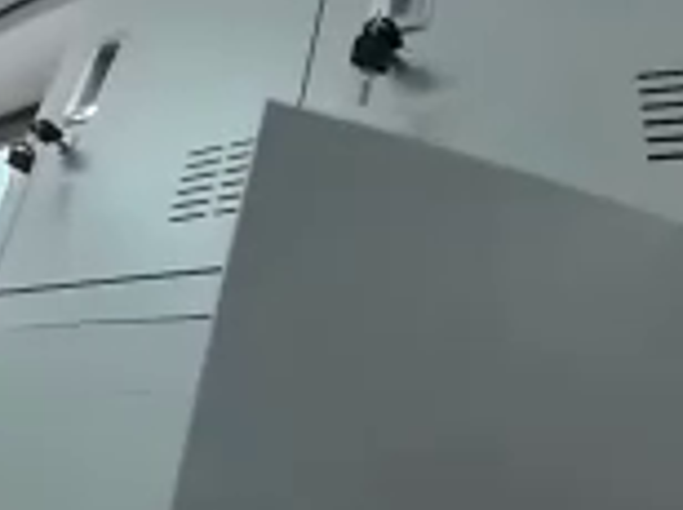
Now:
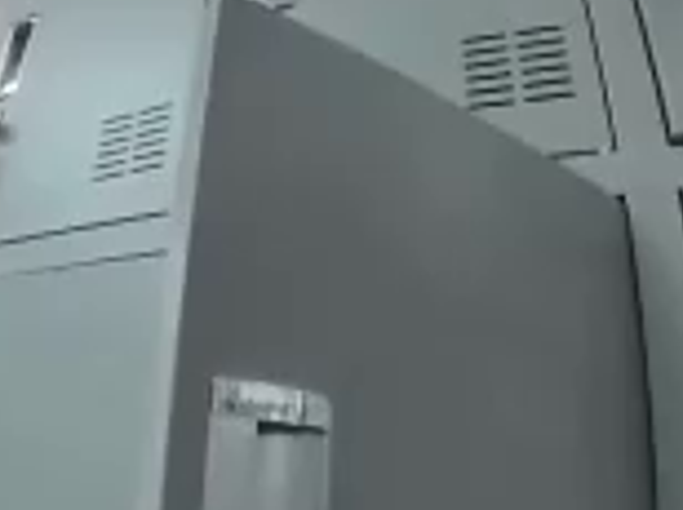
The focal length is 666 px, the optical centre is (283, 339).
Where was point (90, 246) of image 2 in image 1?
[144, 300]
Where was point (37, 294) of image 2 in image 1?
[90, 351]
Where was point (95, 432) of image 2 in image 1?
out of view
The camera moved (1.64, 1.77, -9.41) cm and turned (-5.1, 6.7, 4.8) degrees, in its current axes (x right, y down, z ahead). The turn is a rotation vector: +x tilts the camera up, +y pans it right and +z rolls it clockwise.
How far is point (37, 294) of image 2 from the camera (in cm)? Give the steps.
Same point in image 1: (90, 351)
Lens distortion: too large to triangulate
Depth by eye: about 49.5 cm
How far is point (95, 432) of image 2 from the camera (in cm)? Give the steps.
Same point in image 1: out of view, so can't triangulate
Depth by eye: about 43.4 cm
